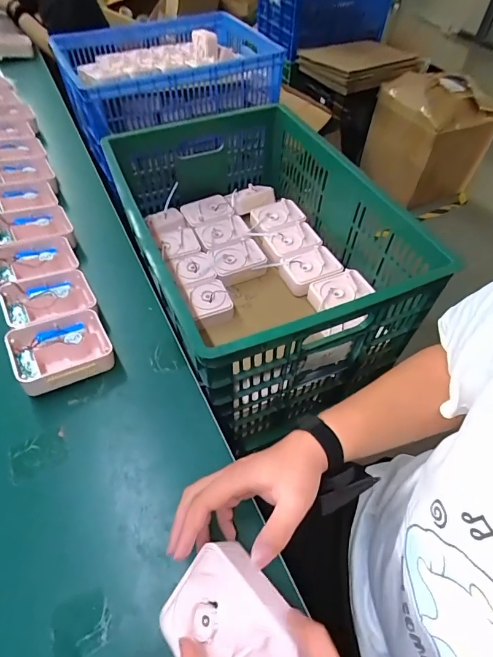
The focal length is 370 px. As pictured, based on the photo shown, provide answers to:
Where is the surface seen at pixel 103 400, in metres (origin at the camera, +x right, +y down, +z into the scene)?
(-0.206, 0.104, 0.527)

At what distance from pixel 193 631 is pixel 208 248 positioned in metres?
0.743

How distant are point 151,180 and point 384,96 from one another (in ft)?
4.899

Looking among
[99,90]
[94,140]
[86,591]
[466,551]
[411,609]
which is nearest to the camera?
[466,551]

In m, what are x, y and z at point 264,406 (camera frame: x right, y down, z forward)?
(0.035, 0.156, 0.731)

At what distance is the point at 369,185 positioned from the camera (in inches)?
29.07

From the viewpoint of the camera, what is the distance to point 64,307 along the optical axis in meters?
0.591

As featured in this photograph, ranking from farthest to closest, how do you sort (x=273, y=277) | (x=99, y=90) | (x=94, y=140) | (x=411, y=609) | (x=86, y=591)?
(x=94, y=140) → (x=99, y=90) → (x=273, y=277) → (x=86, y=591) → (x=411, y=609)

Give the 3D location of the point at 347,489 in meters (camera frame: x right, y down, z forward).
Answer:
(0.111, 0.178, 0.404)

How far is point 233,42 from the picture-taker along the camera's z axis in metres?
1.362

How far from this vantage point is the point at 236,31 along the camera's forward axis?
1.321 m

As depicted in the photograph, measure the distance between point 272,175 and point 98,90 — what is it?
52.0 cm

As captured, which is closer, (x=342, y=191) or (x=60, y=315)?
(x=60, y=315)

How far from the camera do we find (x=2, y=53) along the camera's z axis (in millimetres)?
1223

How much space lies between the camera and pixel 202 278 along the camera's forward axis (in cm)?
83.4

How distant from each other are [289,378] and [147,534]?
33.6 cm

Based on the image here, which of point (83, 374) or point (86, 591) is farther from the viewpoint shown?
point (83, 374)

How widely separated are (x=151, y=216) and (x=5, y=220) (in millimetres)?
374

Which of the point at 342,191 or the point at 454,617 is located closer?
the point at 454,617

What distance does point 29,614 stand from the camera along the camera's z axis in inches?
14.75

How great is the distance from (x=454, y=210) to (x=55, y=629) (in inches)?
90.62

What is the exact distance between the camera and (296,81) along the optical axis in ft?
6.705

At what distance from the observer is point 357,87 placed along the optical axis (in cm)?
187.7
